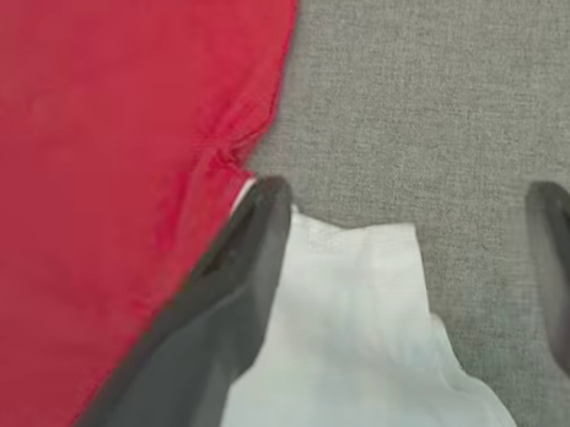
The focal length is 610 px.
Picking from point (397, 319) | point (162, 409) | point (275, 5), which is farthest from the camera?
point (275, 5)

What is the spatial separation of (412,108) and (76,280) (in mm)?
135

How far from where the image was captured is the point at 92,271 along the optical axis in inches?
9.08

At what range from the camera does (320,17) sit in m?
0.225

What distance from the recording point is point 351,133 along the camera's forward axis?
21.6cm

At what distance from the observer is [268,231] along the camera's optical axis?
0.092 metres

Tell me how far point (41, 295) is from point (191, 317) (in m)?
0.175

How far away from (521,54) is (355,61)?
0.202ft

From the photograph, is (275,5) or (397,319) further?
(275,5)

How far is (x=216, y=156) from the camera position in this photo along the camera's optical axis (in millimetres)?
221

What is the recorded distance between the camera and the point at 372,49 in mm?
218

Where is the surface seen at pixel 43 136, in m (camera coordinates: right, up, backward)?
(-0.091, 0.030, -0.245)

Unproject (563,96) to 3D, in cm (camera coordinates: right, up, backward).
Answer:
(9.9, 4.1, -19.9)

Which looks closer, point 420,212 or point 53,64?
point 420,212

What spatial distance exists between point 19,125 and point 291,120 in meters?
0.108

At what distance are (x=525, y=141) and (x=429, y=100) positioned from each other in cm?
3.7

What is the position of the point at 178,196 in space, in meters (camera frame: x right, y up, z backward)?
(-0.037, 0.006, -0.224)

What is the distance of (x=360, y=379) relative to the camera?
0.204 meters

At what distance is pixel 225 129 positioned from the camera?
0.733ft

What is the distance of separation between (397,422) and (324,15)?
0.147 meters

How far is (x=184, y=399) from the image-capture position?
0.070 metres

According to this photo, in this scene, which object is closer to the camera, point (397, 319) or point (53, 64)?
point (397, 319)

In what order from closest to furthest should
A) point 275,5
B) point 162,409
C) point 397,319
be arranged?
point 162,409, point 397,319, point 275,5
